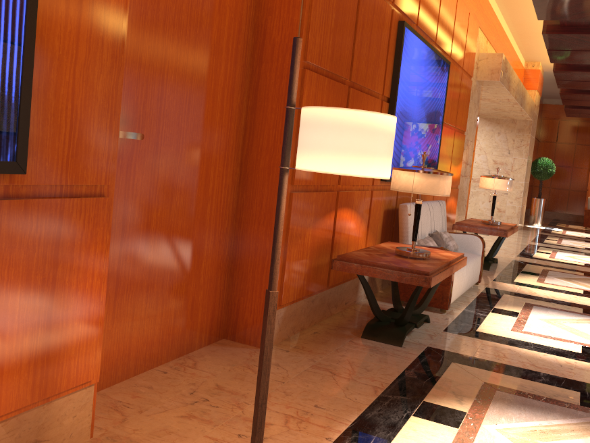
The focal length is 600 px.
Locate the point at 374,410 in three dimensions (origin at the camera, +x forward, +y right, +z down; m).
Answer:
(3.16, 0.42, 0.99)

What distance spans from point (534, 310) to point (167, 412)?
4.21 metres

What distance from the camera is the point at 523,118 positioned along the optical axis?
14.2 m

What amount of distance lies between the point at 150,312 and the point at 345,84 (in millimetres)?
2233

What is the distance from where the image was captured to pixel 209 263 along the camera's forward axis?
12.5ft

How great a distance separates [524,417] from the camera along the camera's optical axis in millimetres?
3254

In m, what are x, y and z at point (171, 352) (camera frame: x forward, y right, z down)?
(3.59, -0.73, 0.78)

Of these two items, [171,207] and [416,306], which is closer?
[171,207]

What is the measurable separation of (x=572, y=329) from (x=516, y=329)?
0.61m

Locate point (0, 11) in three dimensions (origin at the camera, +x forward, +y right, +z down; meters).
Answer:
(1.82, -0.89, -0.64)

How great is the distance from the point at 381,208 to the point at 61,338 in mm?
3747

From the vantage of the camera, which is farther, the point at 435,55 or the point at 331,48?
the point at 435,55

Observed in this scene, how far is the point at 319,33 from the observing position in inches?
154

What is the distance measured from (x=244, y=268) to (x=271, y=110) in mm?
1054

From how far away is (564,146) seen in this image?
2048 centimetres

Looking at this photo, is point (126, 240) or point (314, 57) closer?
point (126, 240)

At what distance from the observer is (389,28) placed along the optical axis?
5109 mm

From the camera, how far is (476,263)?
6.47m

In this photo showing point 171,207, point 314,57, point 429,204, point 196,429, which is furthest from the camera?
point 429,204

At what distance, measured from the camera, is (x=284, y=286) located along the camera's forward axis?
3.97 metres

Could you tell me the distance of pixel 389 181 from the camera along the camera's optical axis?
5.71m

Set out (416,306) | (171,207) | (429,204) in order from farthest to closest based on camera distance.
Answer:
(429,204) > (416,306) > (171,207)

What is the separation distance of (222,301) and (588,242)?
11.8m
